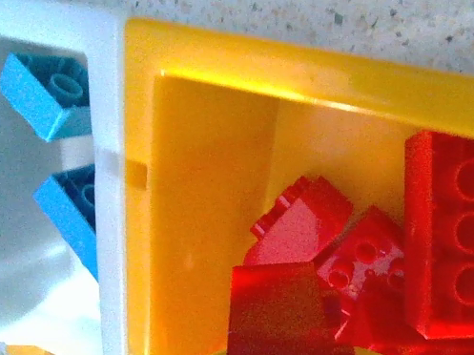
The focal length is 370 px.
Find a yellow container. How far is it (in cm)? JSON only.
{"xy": [233, 115], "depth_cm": 11.7}
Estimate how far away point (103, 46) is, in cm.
8.4
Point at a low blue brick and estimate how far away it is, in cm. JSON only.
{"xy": [44, 89], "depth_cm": 15.2}
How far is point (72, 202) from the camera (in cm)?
16.8
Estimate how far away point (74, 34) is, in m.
0.09
